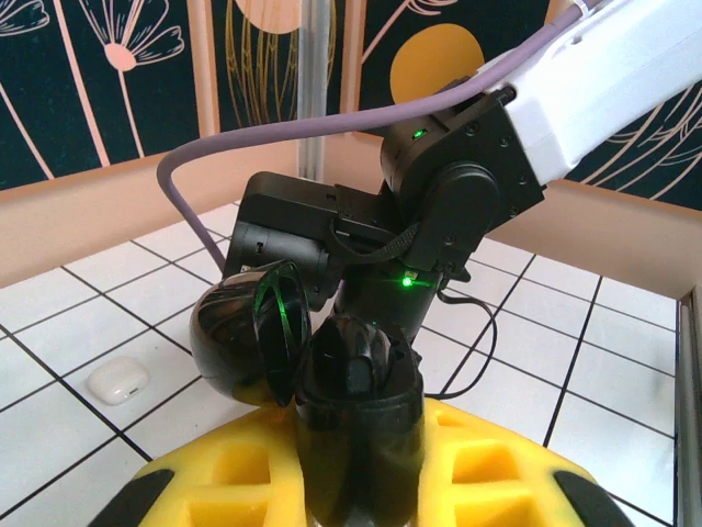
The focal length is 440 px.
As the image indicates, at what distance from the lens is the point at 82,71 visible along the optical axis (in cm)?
53.0

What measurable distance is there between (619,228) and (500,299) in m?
0.267

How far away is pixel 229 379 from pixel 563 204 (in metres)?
0.750

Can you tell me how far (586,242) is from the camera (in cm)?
71.7

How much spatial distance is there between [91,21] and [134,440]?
488 mm

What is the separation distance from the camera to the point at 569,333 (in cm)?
52.8

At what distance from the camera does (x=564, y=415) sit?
0.416 metres

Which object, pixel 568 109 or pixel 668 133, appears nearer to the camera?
pixel 568 109

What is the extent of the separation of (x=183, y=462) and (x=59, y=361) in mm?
451

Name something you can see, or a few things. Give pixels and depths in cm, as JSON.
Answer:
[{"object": "open black case", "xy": [353, 379], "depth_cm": 6.9}]

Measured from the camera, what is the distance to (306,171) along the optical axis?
0.961 metres

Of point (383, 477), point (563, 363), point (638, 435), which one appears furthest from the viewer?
point (563, 363)

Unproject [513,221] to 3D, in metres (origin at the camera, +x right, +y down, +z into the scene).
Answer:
(0.294, -0.080, 0.770)

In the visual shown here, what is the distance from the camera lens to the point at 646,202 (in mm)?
649

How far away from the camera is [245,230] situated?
8.82 inches

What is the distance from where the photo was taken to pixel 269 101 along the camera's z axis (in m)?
0.815

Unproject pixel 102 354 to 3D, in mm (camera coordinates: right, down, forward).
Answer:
(-253, 90, 442)

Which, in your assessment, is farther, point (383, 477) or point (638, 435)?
point (638, 435)
